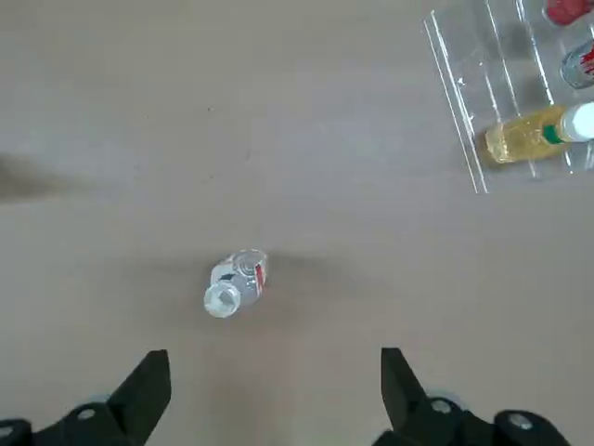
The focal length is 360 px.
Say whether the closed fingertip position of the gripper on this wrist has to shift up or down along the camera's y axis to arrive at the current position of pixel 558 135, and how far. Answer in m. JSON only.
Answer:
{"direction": "up", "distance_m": 0.158}

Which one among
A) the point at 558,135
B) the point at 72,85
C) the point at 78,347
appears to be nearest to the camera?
the point at 558,135

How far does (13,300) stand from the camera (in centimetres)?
64.6

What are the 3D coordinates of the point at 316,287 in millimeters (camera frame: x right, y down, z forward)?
(30, 107, 611)

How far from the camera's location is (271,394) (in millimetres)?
635

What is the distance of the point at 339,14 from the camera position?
565 mm

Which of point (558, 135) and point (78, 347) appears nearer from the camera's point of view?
point (558, 135)

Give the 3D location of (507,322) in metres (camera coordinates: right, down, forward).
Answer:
(0.349, 0.164, 0.596)

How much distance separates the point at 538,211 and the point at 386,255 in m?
0.25

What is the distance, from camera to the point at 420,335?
60.8 cm

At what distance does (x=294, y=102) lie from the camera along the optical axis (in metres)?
0.58

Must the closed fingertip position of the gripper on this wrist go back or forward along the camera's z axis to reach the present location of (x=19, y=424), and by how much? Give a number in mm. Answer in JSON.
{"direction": "back", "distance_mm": 60}

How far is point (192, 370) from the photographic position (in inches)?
25.15

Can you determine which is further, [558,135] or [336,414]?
[336,414]

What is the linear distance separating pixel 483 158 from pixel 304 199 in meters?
0.29

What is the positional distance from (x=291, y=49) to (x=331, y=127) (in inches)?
5.51

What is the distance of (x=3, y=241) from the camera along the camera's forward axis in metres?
0.64

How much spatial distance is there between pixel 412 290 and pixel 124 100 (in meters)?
0.58

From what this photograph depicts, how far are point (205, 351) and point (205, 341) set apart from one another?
1.9 cm

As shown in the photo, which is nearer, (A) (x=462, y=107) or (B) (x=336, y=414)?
(A) (x=462, y=107)

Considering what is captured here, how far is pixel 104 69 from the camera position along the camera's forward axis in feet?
1.96

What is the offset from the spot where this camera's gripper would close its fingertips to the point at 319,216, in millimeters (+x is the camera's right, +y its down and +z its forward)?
(44, -67, 443)

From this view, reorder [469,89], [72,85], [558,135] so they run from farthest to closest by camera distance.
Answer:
[72,85], [469,89], [558,135]

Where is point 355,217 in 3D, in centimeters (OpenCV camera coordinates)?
(9.5, -1.1, 59.5)

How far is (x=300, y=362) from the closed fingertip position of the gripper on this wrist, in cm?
50.6

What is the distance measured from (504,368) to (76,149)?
32.27 inches

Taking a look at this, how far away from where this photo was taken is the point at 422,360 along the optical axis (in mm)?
611
